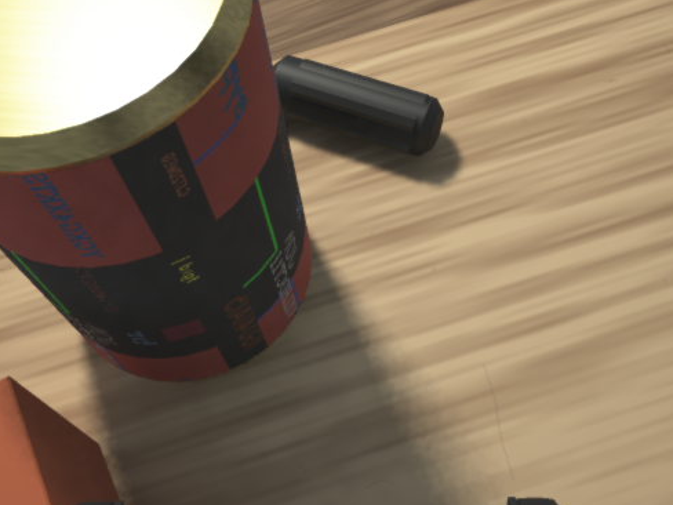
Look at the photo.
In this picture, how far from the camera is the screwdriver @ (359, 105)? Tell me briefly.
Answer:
23.5 cm from the camera.
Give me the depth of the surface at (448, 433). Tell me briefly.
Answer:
Somewhere near 20.2 cm.
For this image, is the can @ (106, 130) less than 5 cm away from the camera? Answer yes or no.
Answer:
No
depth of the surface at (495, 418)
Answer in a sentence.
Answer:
It's about 20.3 cm away.
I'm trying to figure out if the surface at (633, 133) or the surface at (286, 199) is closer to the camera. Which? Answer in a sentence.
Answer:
The surface at (286, 199) is nearer.
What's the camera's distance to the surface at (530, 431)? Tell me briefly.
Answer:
Looks like 20.1 cm.
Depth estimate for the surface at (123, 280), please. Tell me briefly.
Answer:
Close to 15.7 cm.
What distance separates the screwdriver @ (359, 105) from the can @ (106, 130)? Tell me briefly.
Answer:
Around 12.4 cm.
